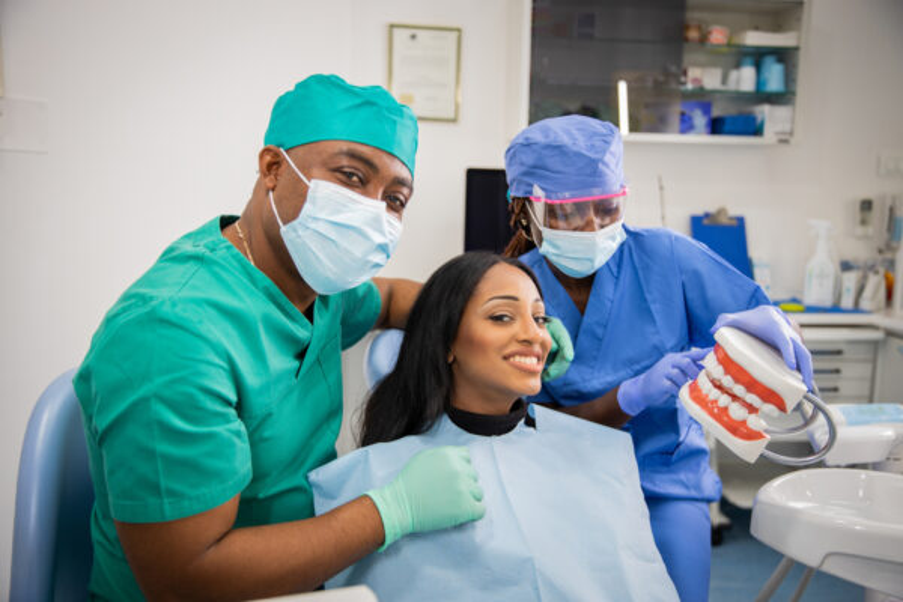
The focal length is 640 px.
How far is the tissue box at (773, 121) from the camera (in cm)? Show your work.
Edge pixels: (752, 111), (793, 111)
Real size ≈ 20.1 cm
Apparent size = 793 − 752 = 41 px
Depth = focal length × real size ÷ apparent size = 640 × 20.1 ÷ 41 = 313.8 cm
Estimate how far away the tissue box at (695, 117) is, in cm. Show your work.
Edge pixels: (695, 100), (695, 134)
Real size ≈ 17.2 cm
Apparent size = 134 − 100 = 34 px
Depth = focal length × real size ÷ apparent size = 640 × 17.2 ÷ 34 = 323.8 cm
